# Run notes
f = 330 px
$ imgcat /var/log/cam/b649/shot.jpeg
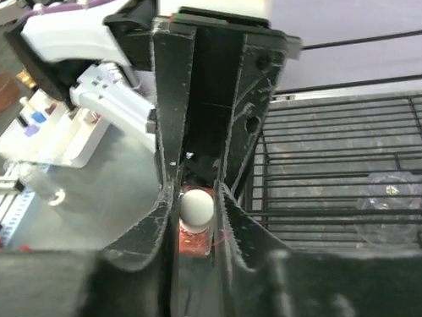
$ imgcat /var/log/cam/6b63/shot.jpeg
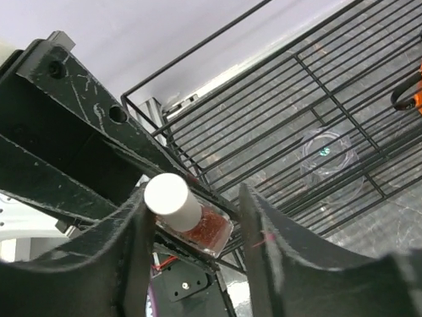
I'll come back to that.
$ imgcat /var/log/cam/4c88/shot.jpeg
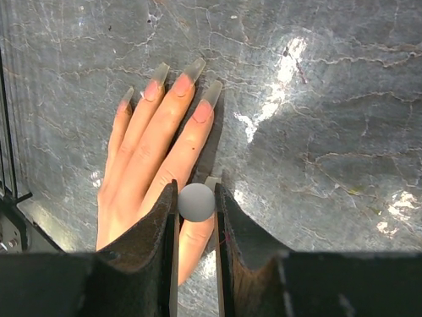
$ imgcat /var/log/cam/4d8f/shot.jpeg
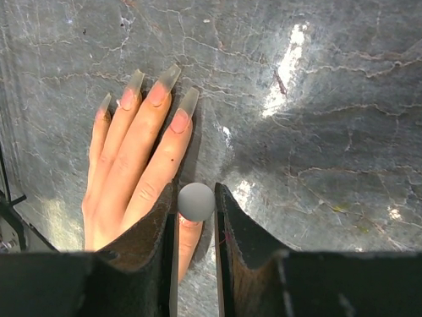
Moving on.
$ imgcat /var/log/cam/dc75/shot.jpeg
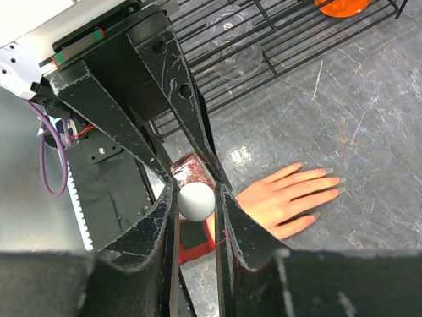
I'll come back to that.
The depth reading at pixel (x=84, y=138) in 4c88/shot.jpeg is 255 mm.
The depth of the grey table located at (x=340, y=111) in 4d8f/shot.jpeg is 120 mm.
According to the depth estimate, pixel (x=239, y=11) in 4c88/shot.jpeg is 146 mm from the camera.
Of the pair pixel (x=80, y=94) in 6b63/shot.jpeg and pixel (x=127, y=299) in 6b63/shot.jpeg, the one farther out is pixel (x=80, y=94) in 6b63/shot.jpeg.
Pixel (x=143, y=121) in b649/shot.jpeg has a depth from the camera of 474 mm.
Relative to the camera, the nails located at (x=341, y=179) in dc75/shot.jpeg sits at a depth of 482 mm.
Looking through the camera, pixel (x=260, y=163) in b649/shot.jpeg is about 621 mm away.
